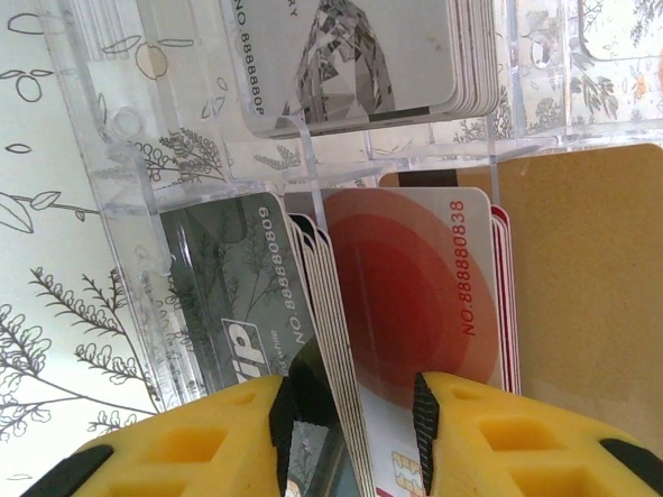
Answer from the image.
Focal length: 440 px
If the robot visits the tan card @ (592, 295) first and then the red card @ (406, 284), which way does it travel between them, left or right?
left
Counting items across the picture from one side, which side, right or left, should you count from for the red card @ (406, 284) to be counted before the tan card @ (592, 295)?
left
